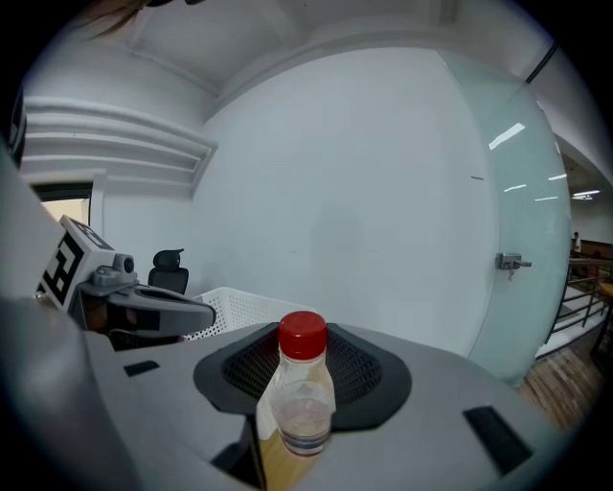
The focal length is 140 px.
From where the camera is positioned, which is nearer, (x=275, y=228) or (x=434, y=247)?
(x=434, y=247)

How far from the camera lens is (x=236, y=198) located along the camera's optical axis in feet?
3.38

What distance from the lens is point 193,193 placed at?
1291 mm

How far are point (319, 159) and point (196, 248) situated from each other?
4.843 ft

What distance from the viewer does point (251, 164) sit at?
936 mm

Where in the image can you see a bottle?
(302,408)

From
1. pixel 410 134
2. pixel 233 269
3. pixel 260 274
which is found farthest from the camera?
pixel 233 269

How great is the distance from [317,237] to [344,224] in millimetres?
164

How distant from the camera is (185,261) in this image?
4.453 feet

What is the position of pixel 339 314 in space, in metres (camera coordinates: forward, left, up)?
(0.808, -0.204, -0.380)

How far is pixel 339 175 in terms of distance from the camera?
2.346 feet

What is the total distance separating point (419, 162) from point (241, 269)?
4.374 ft

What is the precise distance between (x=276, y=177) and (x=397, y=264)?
86.9 centimetres

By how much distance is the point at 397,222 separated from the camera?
63.3 cm

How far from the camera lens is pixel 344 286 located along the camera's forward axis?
77.9 cm

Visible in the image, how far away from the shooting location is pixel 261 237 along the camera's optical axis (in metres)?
0.97

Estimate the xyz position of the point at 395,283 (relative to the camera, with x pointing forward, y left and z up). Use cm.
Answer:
(66.9, -46.4, -17.2)

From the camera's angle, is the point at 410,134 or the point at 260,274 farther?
the point at 260,274
